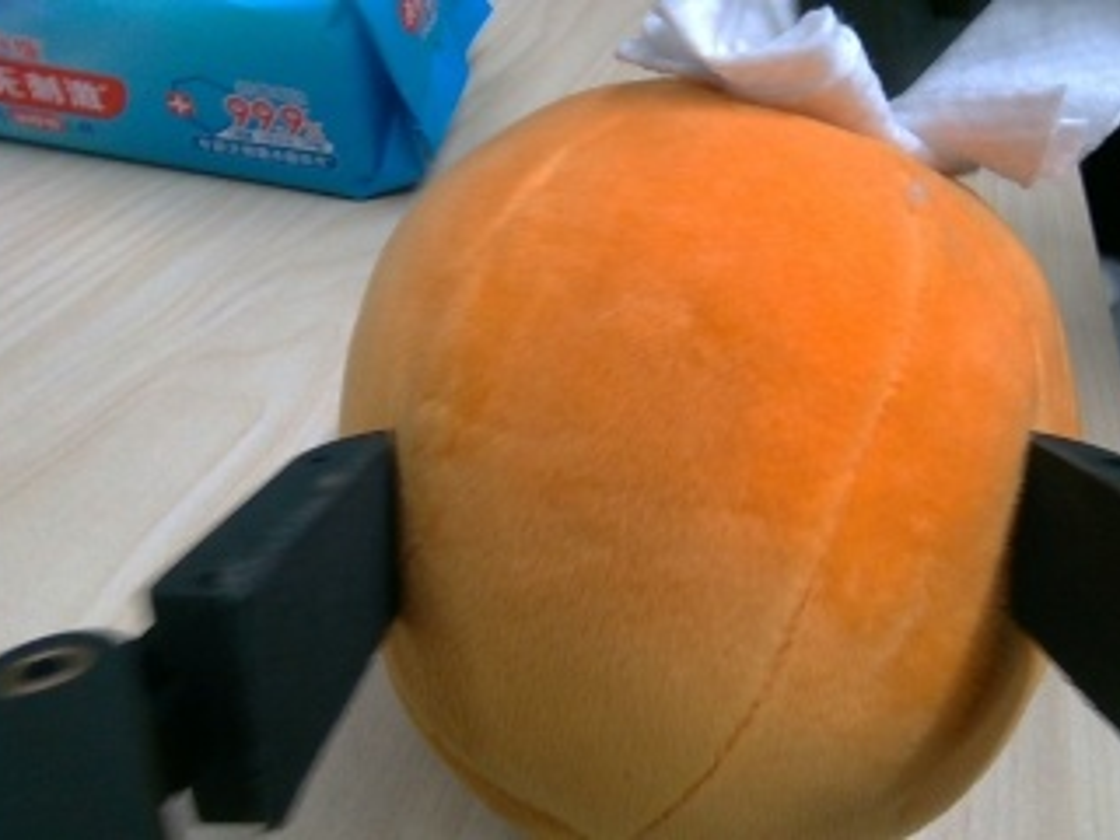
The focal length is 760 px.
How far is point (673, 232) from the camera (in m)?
0.081
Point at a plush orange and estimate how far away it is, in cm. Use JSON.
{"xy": [708, 351], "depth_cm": 7.7}
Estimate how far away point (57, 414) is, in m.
0.168
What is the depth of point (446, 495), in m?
0.082
